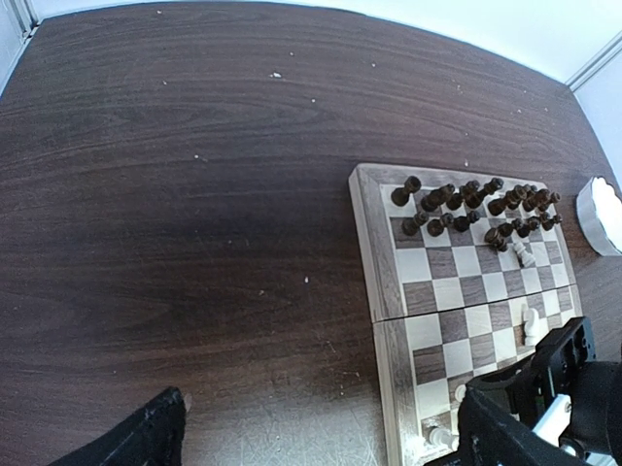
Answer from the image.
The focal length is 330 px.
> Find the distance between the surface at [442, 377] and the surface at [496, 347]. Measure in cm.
6.9 cm
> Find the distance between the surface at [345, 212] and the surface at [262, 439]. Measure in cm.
21.0 cm
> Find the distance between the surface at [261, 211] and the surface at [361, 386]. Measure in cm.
17.3 cm
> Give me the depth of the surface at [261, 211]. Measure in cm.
28.3 cm
